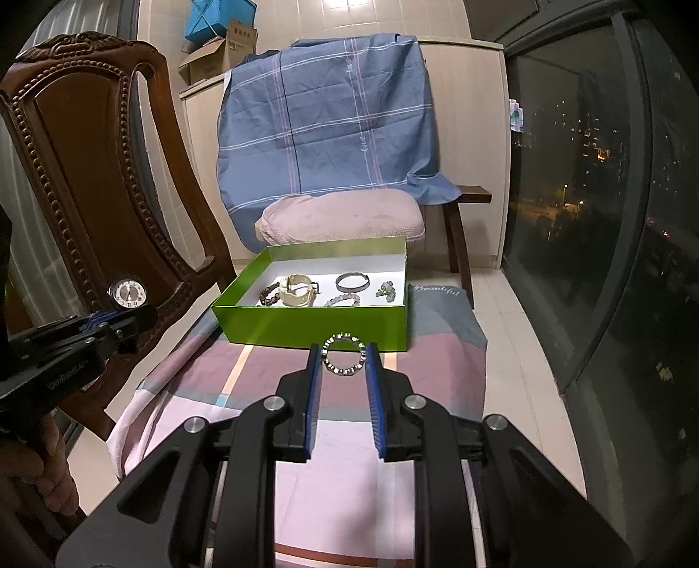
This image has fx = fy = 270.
<question>check: width of the green box < 15 centimeters? Reply YES or NO.</question>
<answer>NO</answer>
<question>From this vantage point, how far off is the pink cushion, in cm?</question>
<answer>About 60.2 centimeters</answer>
